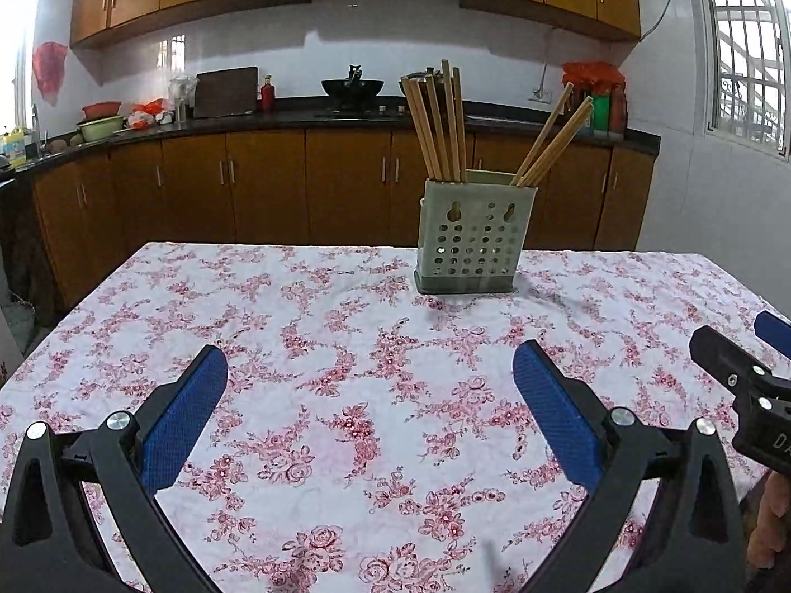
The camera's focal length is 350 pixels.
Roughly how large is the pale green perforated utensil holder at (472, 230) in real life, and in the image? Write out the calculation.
True span ~ 15.6 cm
Edge pixels: (470, 293), (481, 171)
Span in pixels = sqrt((481 - 470)**2 + (293 - 171)**2) = 122 px
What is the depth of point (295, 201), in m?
1.577
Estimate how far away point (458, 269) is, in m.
0.416
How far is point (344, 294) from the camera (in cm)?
42.0
